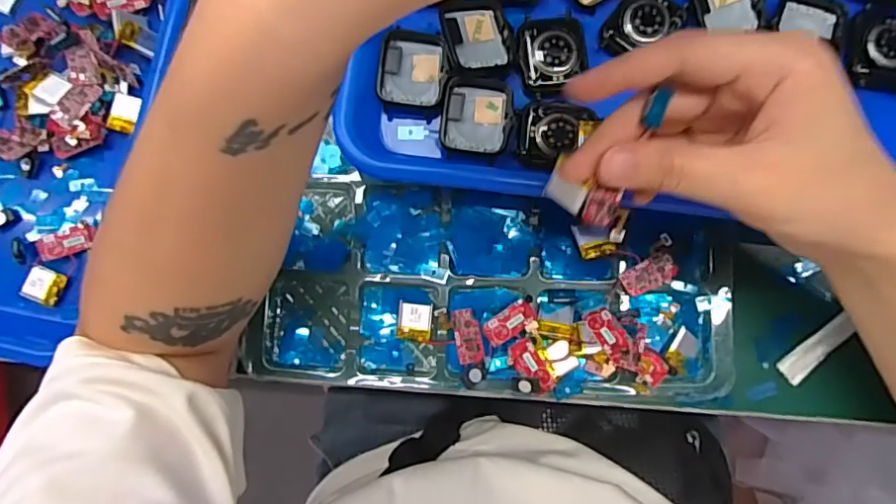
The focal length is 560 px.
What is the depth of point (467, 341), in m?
0.30
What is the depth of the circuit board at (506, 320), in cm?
29.7
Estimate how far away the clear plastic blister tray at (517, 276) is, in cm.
30.5
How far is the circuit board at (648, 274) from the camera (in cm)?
29.7
